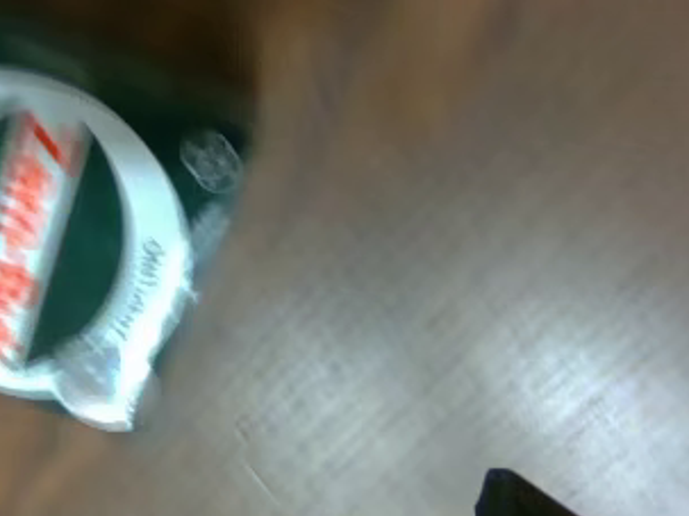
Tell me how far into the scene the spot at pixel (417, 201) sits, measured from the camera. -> 14.6 centimeters
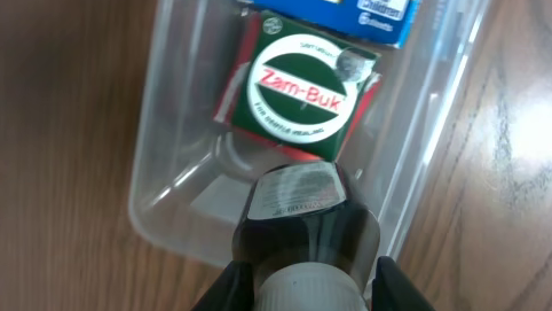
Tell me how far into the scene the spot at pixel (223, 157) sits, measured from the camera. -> 27.8 centimeters
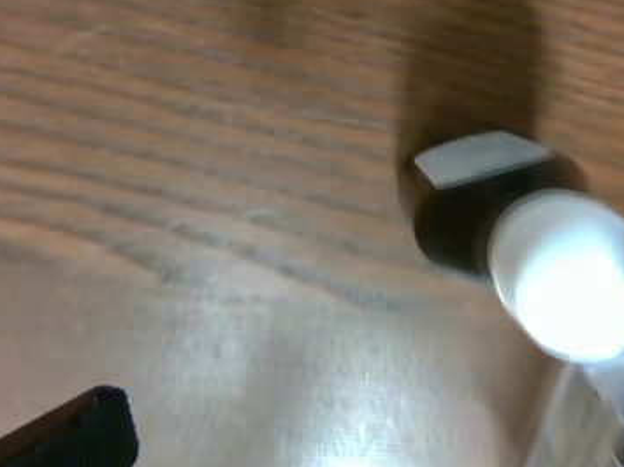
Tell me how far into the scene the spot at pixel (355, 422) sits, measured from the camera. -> 24.3 centimeters
